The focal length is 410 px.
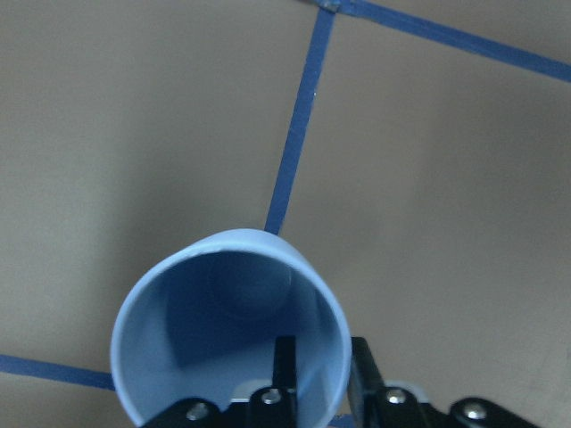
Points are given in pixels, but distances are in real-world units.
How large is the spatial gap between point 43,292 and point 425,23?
0.271 m

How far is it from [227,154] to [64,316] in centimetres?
13.3

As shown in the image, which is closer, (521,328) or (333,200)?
(333,200)

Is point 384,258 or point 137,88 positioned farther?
point 384,258

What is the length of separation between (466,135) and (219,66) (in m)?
0.152

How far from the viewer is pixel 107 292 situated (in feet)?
0.786

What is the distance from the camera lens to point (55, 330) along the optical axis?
239 mm

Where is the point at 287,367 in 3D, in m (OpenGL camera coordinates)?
(-0.001, -0.051, -0.135)

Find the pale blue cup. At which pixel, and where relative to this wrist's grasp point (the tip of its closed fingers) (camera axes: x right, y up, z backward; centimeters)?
(223,338), offset (-4.7, -0.8, -5.8)

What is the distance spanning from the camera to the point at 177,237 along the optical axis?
241 millimetres

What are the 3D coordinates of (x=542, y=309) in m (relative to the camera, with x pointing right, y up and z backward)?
(0.166, -0.063, -0.270)

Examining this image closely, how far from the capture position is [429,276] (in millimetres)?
259

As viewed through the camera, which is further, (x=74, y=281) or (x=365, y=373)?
(x=74, y=281)

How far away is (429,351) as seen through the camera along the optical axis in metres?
0.264

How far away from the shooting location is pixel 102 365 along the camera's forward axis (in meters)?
0.243

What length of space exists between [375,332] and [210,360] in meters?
0.112

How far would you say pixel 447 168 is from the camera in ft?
0.830

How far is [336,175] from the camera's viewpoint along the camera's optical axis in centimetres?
24.6
